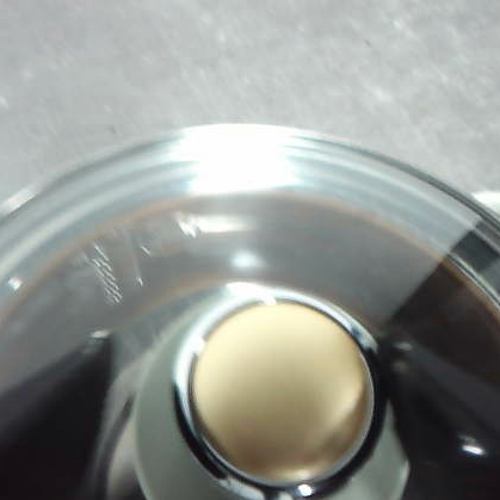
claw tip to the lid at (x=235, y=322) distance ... 1.3 cm.
